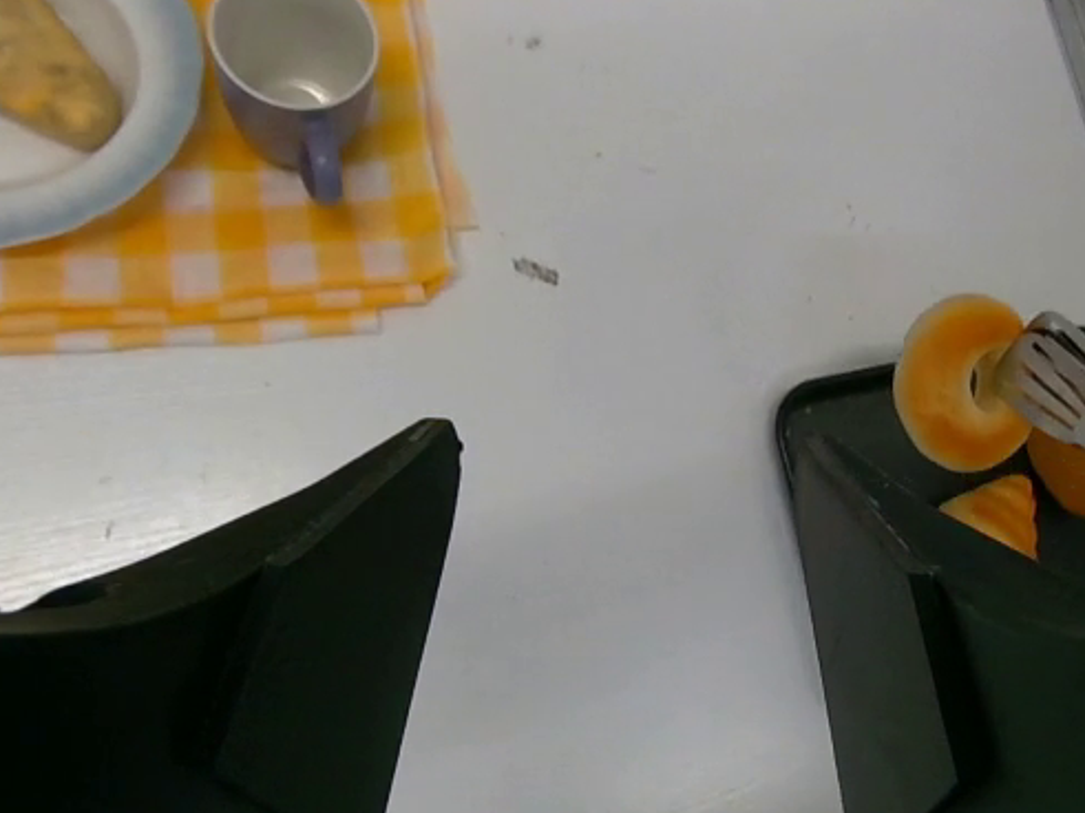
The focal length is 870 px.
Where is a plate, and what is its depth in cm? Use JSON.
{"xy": [20, 188], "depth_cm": 43.5}
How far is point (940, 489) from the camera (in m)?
0.647
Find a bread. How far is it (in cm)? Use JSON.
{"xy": [20, 62], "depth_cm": 43.8}
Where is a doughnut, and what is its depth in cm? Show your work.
Position in the image: (957, 425)
Opposite edges: (953, 297), (965, 471)
Size in the image = √((965 - 953)² + (471 - 297)²) = 174 px
Actual size ≈ 9.8 cm
Depth = focal length × actual size / size in the image = 870 × 9.8 / 174 = 49.0 cm
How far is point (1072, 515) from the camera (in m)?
0.689
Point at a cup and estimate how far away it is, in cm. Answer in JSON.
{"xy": [290, 34], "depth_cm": 47.6}
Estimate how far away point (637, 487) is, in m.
0.559
